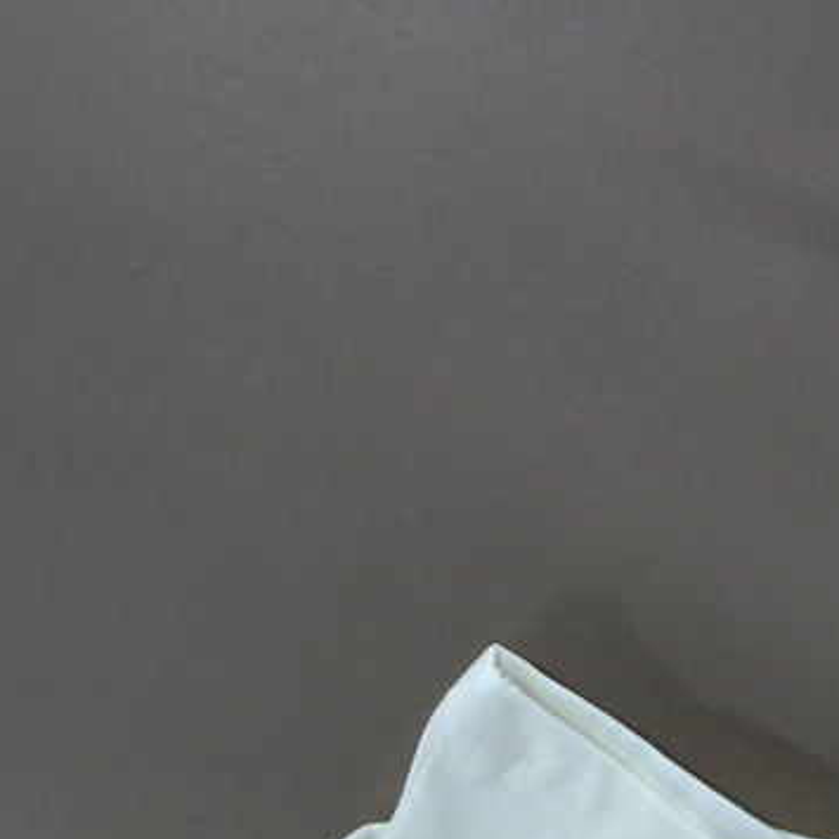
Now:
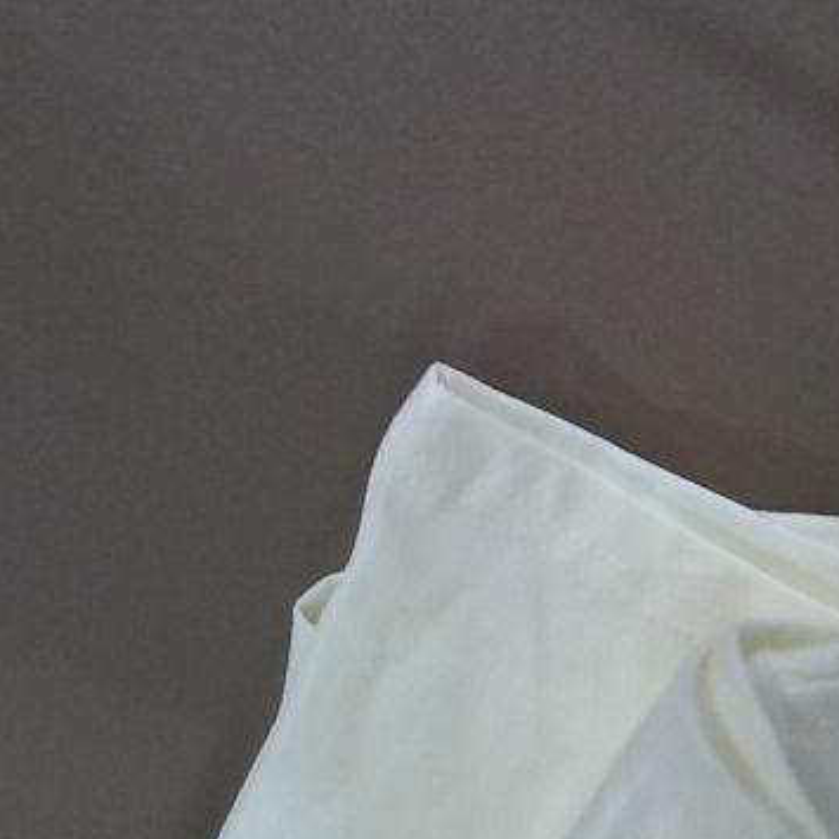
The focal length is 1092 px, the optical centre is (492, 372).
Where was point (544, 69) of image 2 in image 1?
[475, 327]
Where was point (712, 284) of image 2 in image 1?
[634, 522]
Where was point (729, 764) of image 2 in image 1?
out of view
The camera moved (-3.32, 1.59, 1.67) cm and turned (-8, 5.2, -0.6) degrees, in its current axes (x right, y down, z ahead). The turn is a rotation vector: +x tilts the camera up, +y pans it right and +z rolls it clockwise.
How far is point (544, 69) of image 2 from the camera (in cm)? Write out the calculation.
In image 1: (475, 327)
Lens distortion: small
Without the rotation = (475, 327) rotated by (8, -5.2, 0.6) degrees = (376, 171)
Shift in x = 376 - 544 = -168 px
Pixels from centre = 376 - 492 = -116 px
Depth = (focal length * move right - pixels from centre * move ahead) / shift = (1092 * (-3.32) - (-116) * 1.67) / (-168) = (-3625.44 - (-193.72)) / (-168) = -3431.72 / (-168) = 20.4 cm
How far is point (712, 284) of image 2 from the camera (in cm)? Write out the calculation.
In image 1: (634, 522)
Lens distortion: small
Without the rotation = (634, 522) rotated by (8, -5.2, 0.6) degrees = (532, 369)
Shift in x = 532 - 712 = -180 px
Pixels from centre = 532 - 492 = 40 px
Depth = (focal length * move right - pixels from centre * move ahead) / shift = (1092 * (-3.32) - 40 * 1.67) / (-180) = (-3625.44 - 66.8) / (-180) = -3692.24 / (-180) = 20.5 cm
